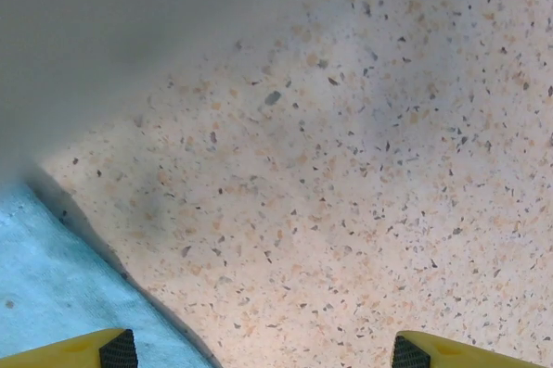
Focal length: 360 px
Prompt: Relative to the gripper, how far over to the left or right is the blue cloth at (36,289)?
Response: Left 0.070 m

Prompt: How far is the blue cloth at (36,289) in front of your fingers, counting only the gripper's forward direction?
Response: Around 0.020 m

